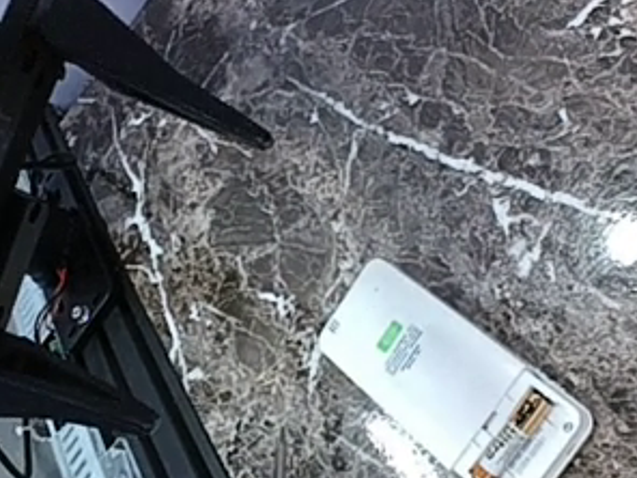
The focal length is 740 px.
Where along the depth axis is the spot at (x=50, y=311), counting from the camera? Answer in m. 0.546
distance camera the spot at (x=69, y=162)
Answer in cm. 63.2
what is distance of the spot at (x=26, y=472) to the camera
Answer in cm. 51.1
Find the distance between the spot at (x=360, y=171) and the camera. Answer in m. 0.409
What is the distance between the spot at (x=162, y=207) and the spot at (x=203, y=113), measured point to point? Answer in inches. 12.6
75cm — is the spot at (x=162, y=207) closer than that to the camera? yes
